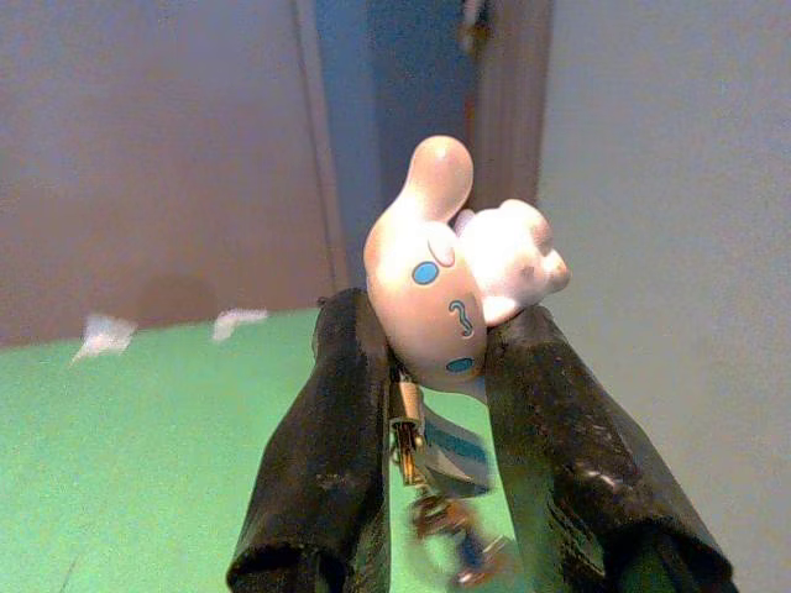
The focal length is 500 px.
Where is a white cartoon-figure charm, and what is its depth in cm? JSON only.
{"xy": [440, 283], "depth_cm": 8.1}
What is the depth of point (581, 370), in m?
0.07
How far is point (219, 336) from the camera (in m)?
0.44
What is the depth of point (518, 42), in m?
0.59
